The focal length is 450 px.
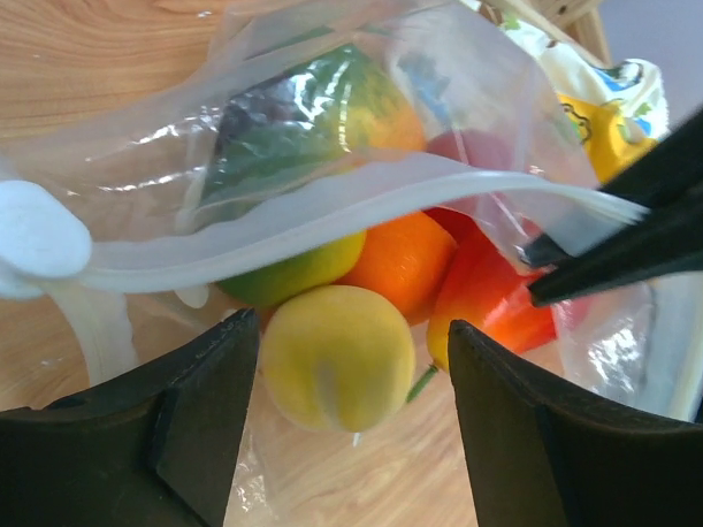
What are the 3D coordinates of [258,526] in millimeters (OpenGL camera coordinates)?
(-41, -115, -193)

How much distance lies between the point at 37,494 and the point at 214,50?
0.832ft

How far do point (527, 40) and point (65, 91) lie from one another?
0.368m

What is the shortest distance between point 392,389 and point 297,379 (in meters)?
0.035

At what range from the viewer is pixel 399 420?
252 mm

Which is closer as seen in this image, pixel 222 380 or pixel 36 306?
pixel 222 380

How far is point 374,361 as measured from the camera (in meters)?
0.160

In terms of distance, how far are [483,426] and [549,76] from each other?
15.99 inches

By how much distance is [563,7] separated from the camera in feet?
1.712

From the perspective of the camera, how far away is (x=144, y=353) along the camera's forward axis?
18.9cm

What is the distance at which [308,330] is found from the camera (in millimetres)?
161

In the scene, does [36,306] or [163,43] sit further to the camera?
[163,43]

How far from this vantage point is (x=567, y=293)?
8.3 cm

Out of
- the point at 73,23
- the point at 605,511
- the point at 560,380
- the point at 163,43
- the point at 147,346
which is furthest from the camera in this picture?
the point at 163,43

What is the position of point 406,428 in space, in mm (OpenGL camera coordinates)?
(31, -94, -253)

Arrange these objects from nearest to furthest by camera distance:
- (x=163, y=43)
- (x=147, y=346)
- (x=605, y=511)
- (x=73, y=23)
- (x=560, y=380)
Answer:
(x=605, y=511)
(x=560, y=380)
(x=147, y=346)
(x=73, y=23)
(x=163, y=43)

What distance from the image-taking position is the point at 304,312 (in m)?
0.167

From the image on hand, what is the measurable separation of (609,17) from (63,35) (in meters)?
0.669

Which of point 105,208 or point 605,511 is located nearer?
point 605,511

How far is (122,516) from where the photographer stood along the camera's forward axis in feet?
0.222

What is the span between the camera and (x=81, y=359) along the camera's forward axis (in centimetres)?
17.6

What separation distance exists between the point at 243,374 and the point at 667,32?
0.702 m

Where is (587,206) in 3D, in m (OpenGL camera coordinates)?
(0.038, 0.009, -0.072)
